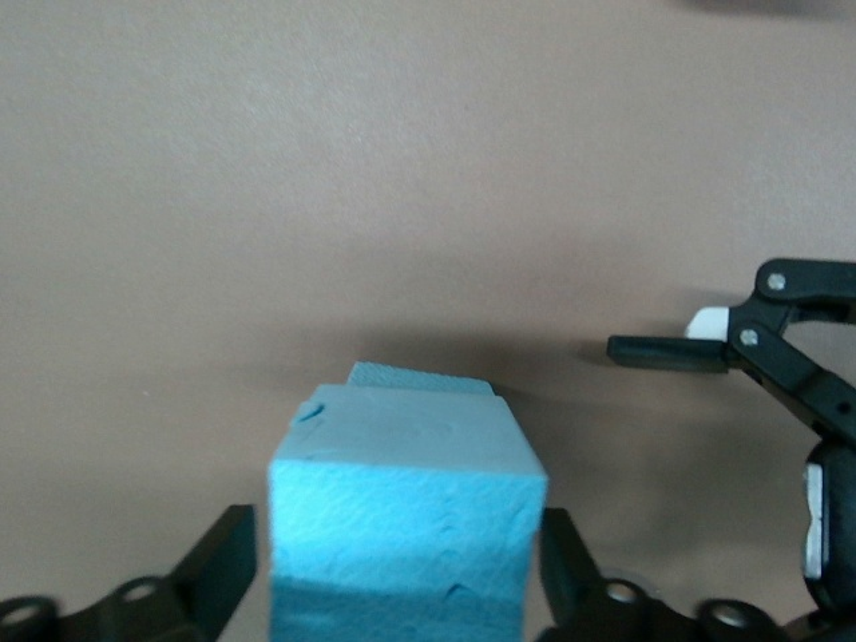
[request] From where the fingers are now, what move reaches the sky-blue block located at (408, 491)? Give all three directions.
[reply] 0.2 in right; 1.2 in up; 1.9 in back.
